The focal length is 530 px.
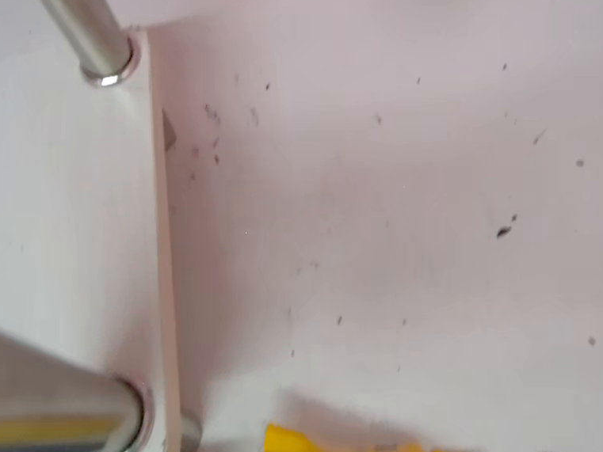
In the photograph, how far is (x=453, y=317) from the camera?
260 mm

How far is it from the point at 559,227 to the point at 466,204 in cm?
4.5

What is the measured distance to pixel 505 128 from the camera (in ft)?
0.964

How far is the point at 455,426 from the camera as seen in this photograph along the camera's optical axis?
0.245 meters

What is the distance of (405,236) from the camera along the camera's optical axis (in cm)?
27.8

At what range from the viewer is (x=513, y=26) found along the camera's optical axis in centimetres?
31.9

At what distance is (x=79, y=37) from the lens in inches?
9.07

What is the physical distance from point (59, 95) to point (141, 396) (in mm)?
144

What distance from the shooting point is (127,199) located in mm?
228

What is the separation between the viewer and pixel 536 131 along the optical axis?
29.1cm

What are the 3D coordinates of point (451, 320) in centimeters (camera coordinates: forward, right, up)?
(26.0, 7.1, -4.1)

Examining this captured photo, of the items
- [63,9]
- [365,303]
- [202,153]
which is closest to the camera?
[63,9]

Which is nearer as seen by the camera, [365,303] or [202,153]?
[365,303]

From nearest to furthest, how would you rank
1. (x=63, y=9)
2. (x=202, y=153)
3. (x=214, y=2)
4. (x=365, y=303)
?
(x=63, y=9)
(x=365, y=303)
(x=202, y=153)
(x=214, y=2)

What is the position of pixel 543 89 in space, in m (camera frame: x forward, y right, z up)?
(0.300, 0.137, 0.073)

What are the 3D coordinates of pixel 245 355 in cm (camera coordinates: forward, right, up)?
(26.5, -2.8, -5.8)

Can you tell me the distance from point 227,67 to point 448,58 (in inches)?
5.38

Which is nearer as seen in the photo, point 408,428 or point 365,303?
point 408,428

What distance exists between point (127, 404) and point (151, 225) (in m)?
0.067

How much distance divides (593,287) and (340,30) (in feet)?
0.653

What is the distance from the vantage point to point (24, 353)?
14.0 centimetres

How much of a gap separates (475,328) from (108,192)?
17.8cm

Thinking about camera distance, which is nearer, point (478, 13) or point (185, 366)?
point (185, 366)
